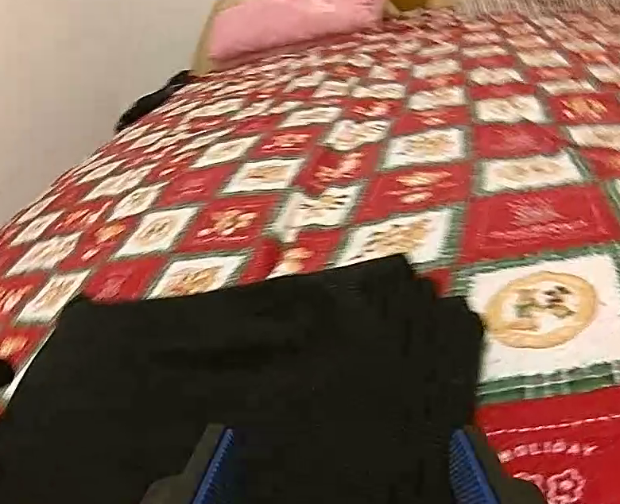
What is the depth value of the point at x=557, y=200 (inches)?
11.3 inches

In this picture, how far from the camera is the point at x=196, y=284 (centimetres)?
38.8 centimetres

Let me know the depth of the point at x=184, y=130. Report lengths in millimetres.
934 millimetres

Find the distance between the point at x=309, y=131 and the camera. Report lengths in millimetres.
628 millimetres

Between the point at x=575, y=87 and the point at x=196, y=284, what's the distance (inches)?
20.2 inches

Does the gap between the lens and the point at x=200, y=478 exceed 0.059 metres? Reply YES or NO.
YES

